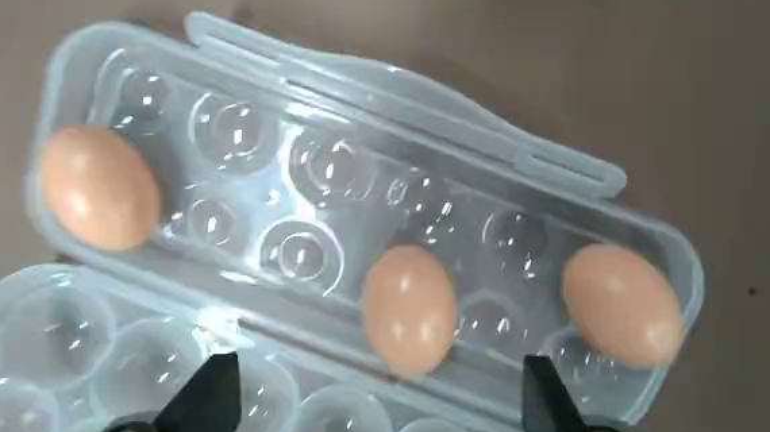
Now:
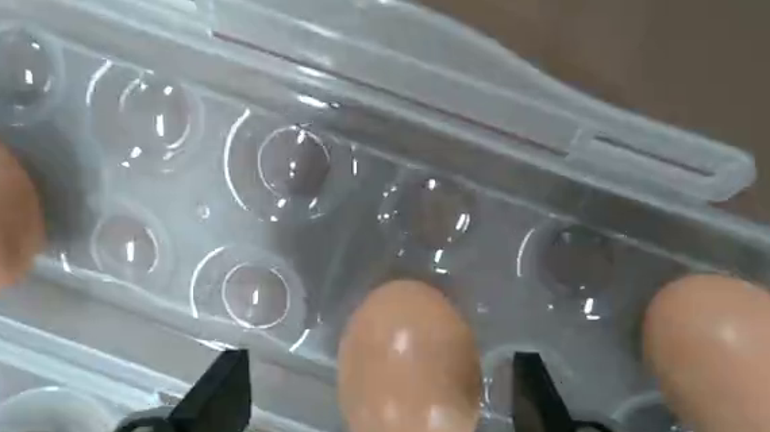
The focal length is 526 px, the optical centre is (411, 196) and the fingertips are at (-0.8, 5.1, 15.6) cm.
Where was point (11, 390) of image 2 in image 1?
[131, 319]
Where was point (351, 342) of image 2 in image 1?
[371, 285]
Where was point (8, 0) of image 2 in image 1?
[142, 52]
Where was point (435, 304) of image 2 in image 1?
[428, 263]
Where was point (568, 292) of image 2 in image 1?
[515, 255]
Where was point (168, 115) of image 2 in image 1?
[245, 130]
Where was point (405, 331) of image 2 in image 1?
[408, 282]
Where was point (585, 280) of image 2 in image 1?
[527, 248]
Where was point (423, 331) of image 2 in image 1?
[419, 282]
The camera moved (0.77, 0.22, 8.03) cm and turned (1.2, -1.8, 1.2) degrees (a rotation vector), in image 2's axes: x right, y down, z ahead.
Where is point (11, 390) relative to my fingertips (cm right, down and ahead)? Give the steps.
In image 1: (131, 319)
Lens distortion: small
Corrected for the turn = (131, 319) rotated by (-1.2, 1.8, -1.2) degrees = (153, 334)
Disparity in x = 153 - 11 = 142 px
Pixels from centre = 153 - 411 = -258 px
Depth = (focal length · move right - pixels from centre · move ahead) / disparity = (526 · 0.77 - (-258) · 8.03) / 142 = (405.02 - (-2071.74)) / 142 = 2476.76 / 142 = 17.4 cm
Right of the camera ≈ -13.4 cm
Down from the camera ≈ 6.6 cm
From the fingertips = (right, down, depth) - fingertips = (-13.4, 6.6, 17.4) - (-0.8, 5.1, 15.6) = (-12.6, 1.5, 1.8) cm
If I closed now, would that point be between the fingertips? no
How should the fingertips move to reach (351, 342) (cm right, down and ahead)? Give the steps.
In image 1: (371, 285)
Lens distortion: small
Corrected for the turn = (371, 285) rotated by (-1.2, 1.8, -1.2) degrees = (389, 297)
Disparity in y = 297 - 342 = -45 px
Pixels from centre = 297 - 196 = 101 px
Depth = (focal length · move down - pixels from centre · move ahead) / disparity = (526 · 0.22 - 101 · 8.03) / (-45) = (115.72 - 811.03) / (-45) = -695.31 / (-45) = 15.5 cm
Right of the camera = (x - centre x) · depth / focal length = (351 - 411) · 15.5 / 526 = -1.8 cm
Down from the camera = (y - centre y) · depth / focal length = (342 - 196) · 15.5 / 526 = 4.3 cm
From the fingertips = (right, down, depth) - fingertips = (-1.8, 4.3, 15.5) - (-0.8, 5.1, 15.6) = (-1.0, -0.8, -0.1) cm
If I closed now, would that point be between the fingertips? yes
